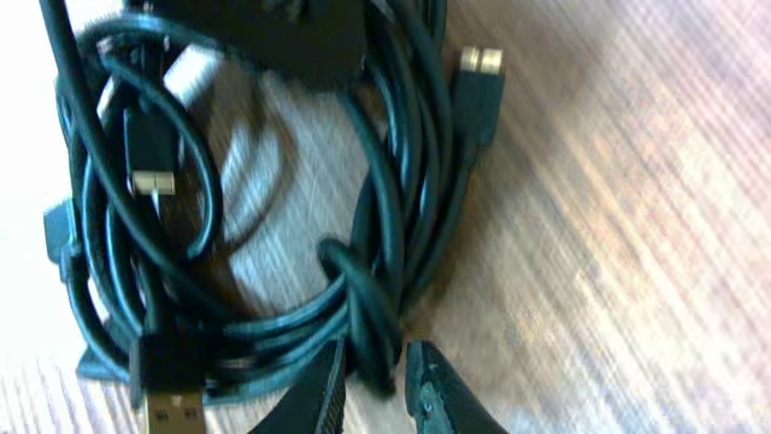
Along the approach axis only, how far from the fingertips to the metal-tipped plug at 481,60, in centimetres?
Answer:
Still 5.0 centimetres.
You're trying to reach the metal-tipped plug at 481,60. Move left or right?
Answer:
Should be right.
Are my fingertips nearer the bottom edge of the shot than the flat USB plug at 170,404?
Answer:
No.
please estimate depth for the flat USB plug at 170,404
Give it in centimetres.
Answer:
About 10.6 centimetres from the camera.
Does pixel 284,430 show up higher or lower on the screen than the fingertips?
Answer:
In the 2D image, pixel 284,430 appears lower than the fingertips.
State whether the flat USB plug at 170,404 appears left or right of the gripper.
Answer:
Should be left.
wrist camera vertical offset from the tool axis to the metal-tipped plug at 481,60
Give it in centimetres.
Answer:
6.5 centimetres up in the tool frame.
